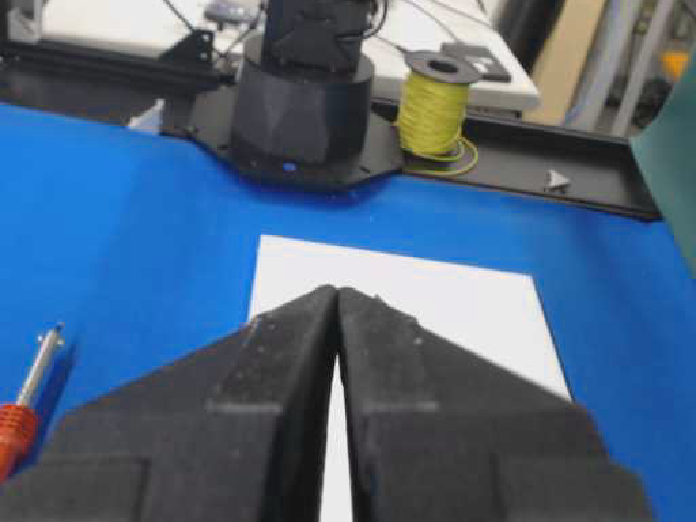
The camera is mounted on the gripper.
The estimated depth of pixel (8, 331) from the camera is 42cm.
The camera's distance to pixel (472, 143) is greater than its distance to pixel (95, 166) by 16cm.
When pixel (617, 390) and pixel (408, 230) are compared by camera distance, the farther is pixel (408, 230).
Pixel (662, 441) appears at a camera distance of 44cm.
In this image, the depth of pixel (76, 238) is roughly 49cm.
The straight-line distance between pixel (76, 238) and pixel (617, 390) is 30cm.
